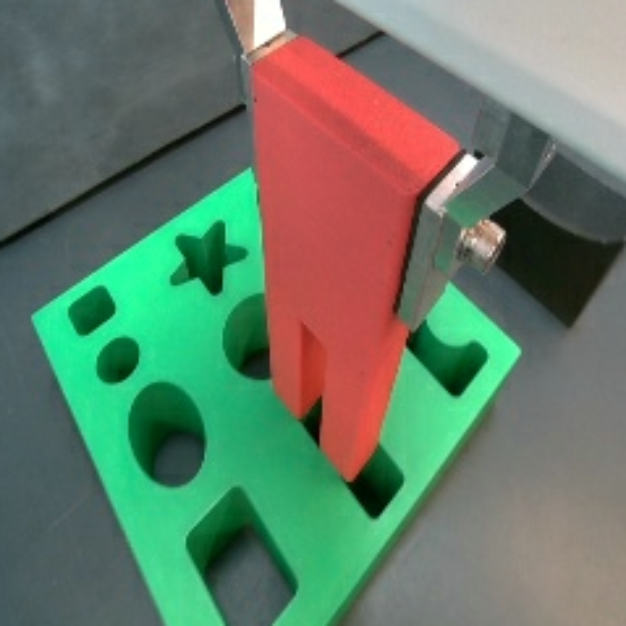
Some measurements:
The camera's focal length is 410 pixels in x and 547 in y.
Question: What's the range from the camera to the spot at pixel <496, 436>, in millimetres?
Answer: Roughly 289 mm from the viewpoint.

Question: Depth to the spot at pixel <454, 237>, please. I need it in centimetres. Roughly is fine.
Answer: About 10 cm.

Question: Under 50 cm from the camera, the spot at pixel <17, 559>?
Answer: Yes

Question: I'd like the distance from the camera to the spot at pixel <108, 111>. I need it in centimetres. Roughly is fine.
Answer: Estimated at 40 cm.

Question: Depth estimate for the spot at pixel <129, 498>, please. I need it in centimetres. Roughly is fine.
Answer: It's about 22 cm away.

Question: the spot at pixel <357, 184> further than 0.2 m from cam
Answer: No

